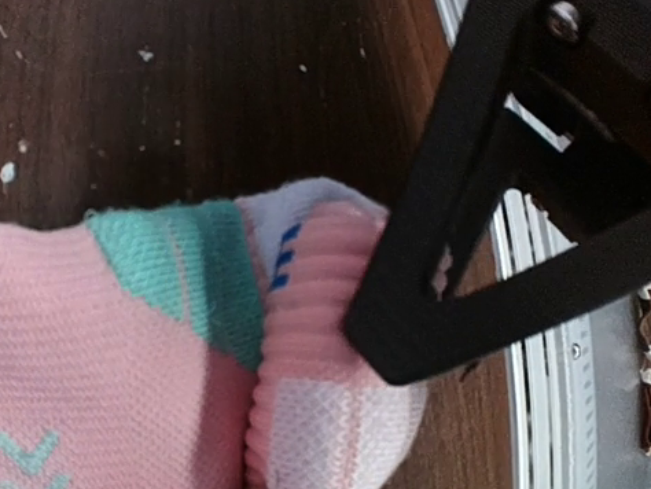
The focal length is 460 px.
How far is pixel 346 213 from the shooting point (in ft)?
0.285

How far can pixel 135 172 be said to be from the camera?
3.70 inches

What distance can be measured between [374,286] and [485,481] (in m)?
0.143

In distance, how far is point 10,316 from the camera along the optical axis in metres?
0.060

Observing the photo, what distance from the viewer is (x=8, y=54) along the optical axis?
77 millimetres

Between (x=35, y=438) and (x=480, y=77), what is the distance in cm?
9.3

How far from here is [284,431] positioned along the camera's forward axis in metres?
0.074

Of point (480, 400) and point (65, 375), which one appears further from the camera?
point (480, 400)

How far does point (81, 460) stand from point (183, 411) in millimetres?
21

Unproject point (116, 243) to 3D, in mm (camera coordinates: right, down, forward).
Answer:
(-35, 0, 73)

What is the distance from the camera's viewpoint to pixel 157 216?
8.1cm

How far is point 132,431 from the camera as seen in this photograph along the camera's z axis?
0.072 metres

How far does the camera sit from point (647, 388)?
0.404 meters

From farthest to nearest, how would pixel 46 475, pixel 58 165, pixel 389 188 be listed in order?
pixel 389 188 > pixel 58 165 > pixel 46 475

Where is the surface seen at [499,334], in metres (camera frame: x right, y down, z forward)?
(0.026, 0.013, 0.066)

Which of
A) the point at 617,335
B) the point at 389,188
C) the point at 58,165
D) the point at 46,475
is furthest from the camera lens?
the point at 617,335

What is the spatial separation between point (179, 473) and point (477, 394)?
13.0 cm

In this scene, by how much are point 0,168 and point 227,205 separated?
49mm

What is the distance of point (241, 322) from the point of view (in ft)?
0.299

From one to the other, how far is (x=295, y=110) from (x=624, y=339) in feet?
1.274

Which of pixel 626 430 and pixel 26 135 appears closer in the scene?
pixel 26 135

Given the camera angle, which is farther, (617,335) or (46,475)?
(617,335)

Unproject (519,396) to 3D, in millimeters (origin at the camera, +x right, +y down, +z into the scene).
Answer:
(92, 70, 196)
